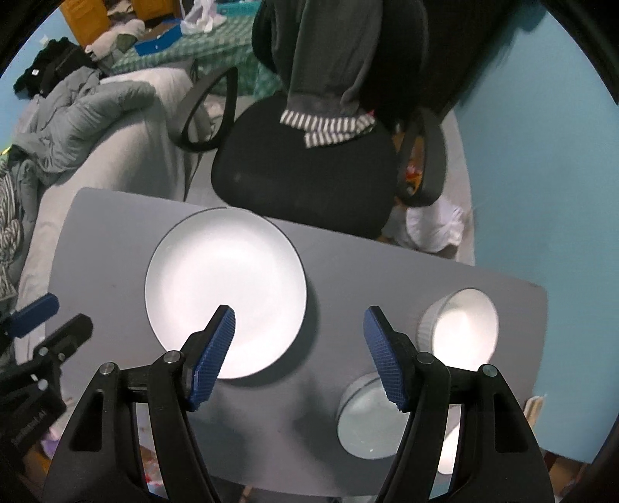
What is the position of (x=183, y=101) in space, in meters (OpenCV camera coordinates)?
(-0.249, -0.316, 0.391)

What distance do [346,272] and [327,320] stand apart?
0.187 feet

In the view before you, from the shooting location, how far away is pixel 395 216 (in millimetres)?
709

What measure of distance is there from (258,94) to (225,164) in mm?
789

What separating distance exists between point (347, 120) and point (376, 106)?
0.112 metres

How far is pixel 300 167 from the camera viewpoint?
20.85 inches

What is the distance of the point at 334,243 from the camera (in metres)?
0.272

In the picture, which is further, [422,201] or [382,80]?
[382,80]

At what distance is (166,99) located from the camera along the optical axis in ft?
2.125

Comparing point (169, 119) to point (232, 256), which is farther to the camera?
point (169, 119)

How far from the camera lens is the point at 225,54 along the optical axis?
2.828 feet

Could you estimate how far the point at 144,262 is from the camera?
256mm

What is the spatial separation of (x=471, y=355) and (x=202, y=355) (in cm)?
29.4

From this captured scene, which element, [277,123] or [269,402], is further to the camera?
[277,123]

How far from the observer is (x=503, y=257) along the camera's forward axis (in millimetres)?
434

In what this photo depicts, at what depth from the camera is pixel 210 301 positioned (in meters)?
0.237

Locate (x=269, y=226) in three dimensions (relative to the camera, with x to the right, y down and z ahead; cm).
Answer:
(-2.9, -2.2, 22.4)

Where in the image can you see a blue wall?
(542,174)
